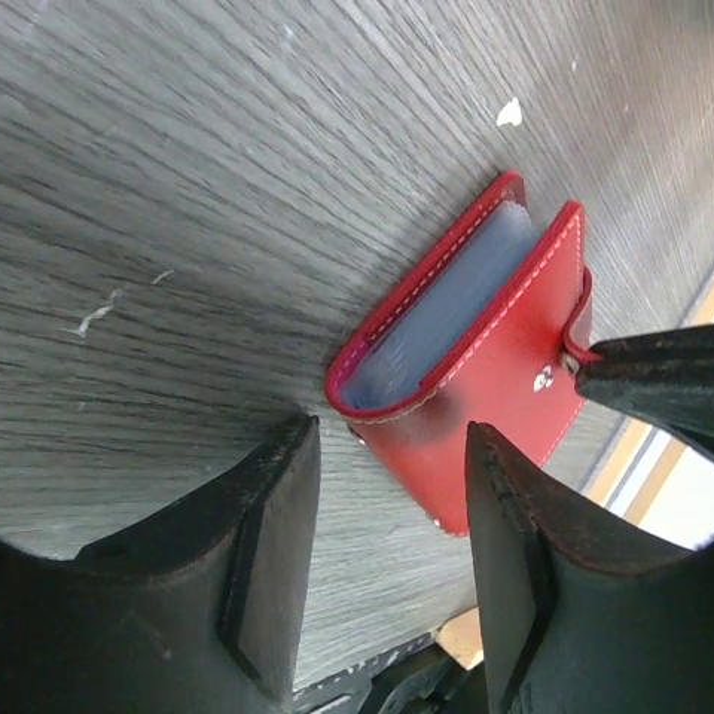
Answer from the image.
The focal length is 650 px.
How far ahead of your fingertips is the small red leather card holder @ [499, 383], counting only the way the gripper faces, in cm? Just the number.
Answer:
1.9
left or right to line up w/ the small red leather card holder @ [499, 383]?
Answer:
right
